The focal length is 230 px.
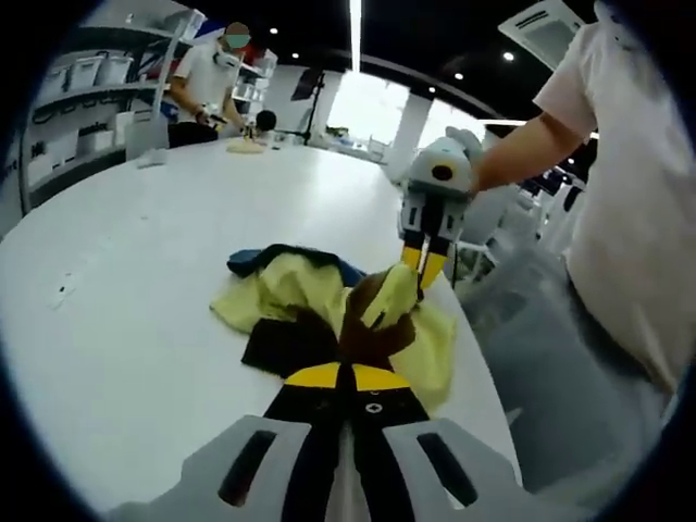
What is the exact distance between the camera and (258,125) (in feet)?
5.47

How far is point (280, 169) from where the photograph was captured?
0.81 meters

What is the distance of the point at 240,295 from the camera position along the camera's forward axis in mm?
236

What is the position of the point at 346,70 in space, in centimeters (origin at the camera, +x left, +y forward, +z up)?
(15.2, 439.0, 482.7)

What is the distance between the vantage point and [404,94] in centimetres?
473.9

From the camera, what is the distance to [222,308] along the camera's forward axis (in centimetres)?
21.6

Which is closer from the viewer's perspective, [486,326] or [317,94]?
[486,326]

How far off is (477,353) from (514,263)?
162 mm

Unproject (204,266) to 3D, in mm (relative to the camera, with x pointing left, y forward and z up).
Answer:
(196, 262, -9)

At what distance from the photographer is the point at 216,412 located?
129 millimetres

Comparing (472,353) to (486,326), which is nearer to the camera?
(472,353)

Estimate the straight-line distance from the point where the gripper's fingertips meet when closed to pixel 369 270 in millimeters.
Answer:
253

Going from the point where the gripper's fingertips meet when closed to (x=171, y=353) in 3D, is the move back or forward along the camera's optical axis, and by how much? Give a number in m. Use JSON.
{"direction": "forward", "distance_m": 0.026}

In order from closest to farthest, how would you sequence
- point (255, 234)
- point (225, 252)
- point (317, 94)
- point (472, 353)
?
point (472, 353) → point (225, 252) → point (255, 234) → point (317, 94)

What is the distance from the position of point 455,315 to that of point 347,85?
6192mm

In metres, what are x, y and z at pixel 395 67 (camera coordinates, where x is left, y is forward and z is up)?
(-0.975, 3.814, 4.359)

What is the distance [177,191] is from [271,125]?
5.549 feet

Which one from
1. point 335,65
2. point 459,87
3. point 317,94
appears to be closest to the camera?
point 317,94

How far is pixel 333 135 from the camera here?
353.6 centimetres

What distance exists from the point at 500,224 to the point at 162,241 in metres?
1.85

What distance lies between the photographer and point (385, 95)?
4745 mm

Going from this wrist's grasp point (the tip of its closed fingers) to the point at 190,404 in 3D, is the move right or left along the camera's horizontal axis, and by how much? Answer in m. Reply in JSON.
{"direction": "left", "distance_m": 0.127}

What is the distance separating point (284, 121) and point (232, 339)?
231.28 inches

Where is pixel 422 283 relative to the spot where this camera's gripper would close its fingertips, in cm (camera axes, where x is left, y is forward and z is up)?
(-7.7, 11.3, 2.6)

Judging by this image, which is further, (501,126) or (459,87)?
(501,126)

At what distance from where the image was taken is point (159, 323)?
168mm

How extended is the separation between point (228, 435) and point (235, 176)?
71.7cm
